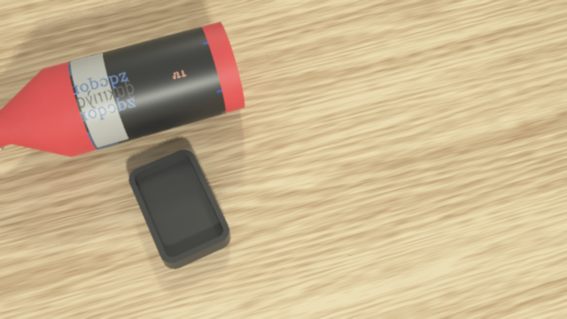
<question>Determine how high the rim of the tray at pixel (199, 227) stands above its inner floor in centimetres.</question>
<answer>1</answer>
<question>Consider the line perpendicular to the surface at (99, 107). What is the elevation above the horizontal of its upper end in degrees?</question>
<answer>47</answer>
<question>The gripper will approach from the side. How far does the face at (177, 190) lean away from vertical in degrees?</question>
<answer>90</answer>
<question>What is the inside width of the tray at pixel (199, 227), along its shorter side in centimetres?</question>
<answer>4</answer>
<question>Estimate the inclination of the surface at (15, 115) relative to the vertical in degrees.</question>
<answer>56</answer>
